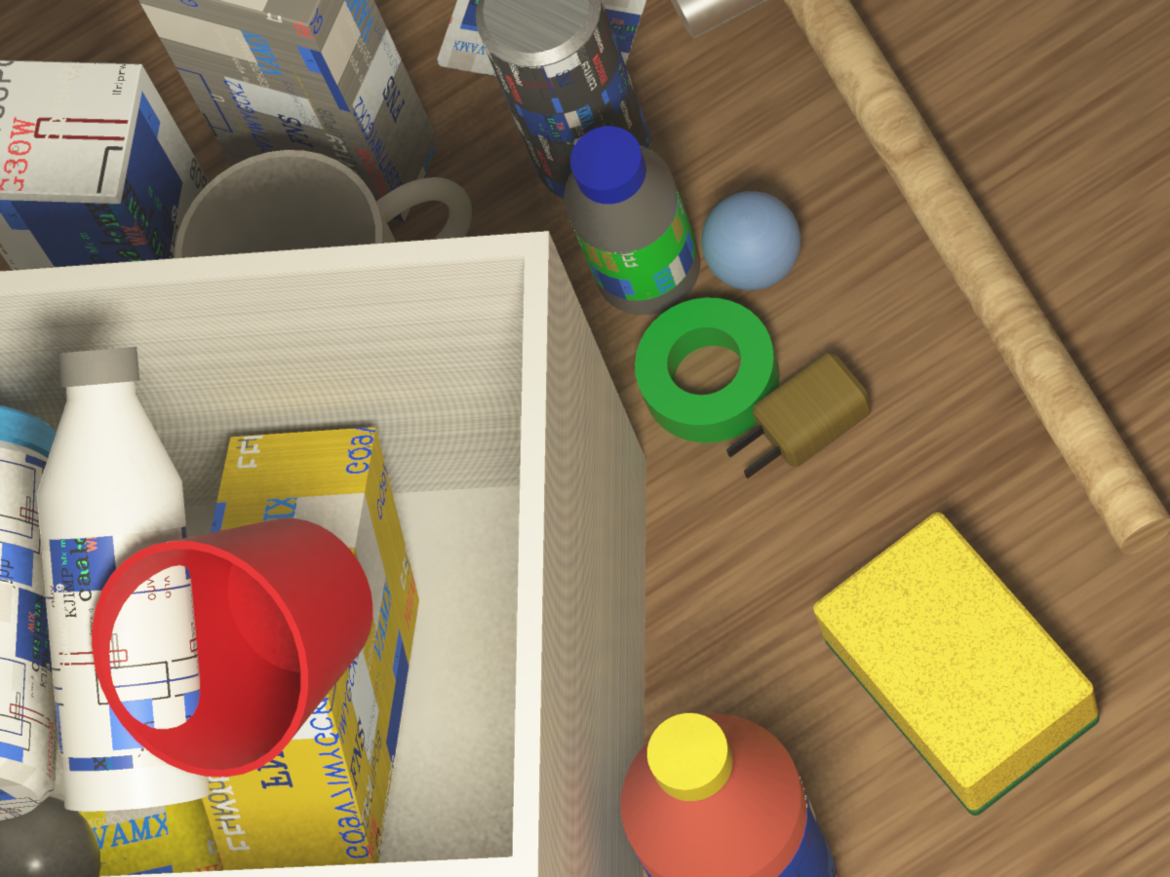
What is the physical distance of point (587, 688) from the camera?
1.64 meters

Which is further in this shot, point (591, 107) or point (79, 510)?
point (591, 107)

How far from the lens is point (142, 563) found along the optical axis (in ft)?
5.14

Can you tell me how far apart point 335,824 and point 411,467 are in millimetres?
195

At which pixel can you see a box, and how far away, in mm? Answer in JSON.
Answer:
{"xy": [89, 166], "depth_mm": 1777}

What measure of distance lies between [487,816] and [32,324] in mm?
281

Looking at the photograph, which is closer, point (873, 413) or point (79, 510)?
point (79, 510)

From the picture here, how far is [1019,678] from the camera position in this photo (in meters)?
1.70

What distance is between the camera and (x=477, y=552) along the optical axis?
181.0 centimetres

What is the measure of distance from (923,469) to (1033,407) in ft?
0.18

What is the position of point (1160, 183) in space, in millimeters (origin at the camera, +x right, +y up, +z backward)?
(248, 110, -1824)

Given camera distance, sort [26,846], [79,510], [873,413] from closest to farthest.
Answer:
[79,510], [26,846], [873,413]

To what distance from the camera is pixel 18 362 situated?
171.0 cm

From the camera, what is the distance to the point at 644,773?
160.1 cm

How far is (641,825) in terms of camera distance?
5.259ft

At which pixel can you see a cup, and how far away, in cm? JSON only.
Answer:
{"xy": [248, 638], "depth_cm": 163.6}

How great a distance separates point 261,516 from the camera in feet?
5.61

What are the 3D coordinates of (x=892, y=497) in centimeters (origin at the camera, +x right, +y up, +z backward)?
(13.0, -2.5, -178.8)

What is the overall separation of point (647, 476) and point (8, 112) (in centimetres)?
31.3
